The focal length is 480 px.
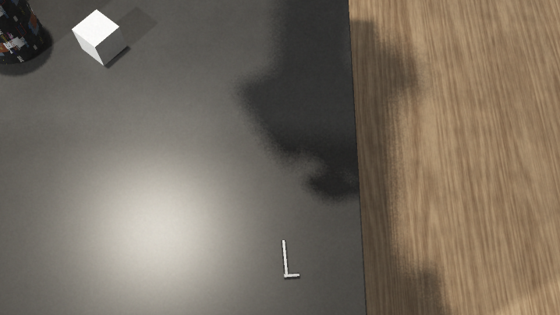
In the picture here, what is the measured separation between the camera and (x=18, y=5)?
0.529m

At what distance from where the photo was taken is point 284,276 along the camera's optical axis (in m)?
0.499

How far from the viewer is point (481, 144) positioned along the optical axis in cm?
139.2

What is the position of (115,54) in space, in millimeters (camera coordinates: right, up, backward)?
(-204, 127, -596)

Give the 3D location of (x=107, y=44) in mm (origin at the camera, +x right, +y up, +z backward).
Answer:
(-205, 134, -570)

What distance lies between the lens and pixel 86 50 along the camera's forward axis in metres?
0.591

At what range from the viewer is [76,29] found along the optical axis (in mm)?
564

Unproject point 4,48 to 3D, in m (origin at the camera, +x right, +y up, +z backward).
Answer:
(-0.317, 0.125, -0.551)

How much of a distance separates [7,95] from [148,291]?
11.55 inches

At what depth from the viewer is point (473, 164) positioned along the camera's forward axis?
1.366 m

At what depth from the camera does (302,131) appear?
22.47 inches

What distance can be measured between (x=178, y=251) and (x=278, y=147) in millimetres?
161

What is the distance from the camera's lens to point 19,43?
55.6 centimetres

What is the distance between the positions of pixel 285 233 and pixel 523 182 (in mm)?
1069

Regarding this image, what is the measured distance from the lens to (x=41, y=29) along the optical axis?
1.931 ft
